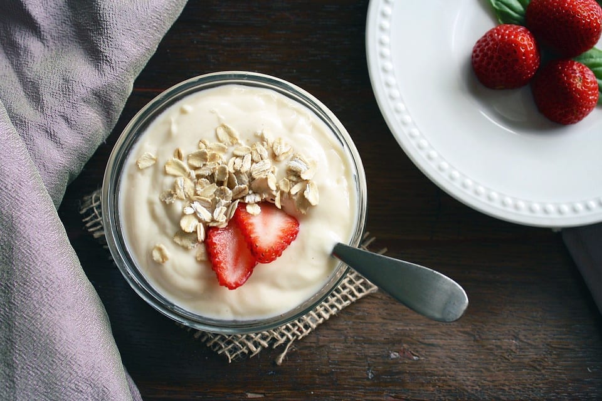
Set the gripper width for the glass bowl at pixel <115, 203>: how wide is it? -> roughly 125 mm
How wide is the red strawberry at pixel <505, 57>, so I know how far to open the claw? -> roughly 32 mm
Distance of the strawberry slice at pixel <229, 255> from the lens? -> roughly 373 mm
